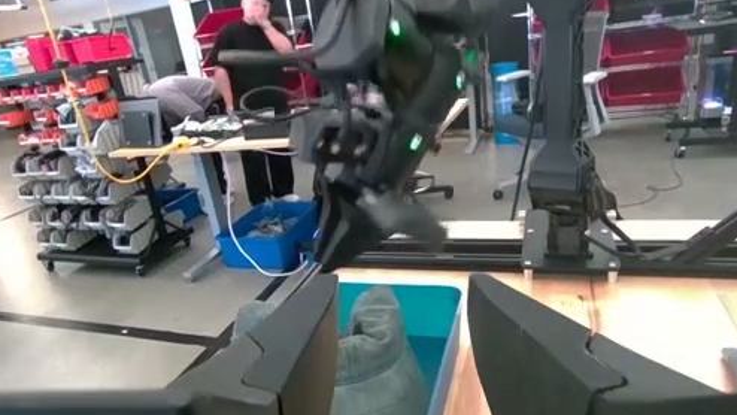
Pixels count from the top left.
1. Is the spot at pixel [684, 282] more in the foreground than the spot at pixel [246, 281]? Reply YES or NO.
YES
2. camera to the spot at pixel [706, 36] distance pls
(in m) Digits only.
3.50
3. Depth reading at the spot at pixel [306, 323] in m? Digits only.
0.08
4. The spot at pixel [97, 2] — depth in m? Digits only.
4.47
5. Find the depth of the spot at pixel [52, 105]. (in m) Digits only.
2.74
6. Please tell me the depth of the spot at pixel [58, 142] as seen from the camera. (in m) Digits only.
2.80
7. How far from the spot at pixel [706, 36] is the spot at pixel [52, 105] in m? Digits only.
4.36
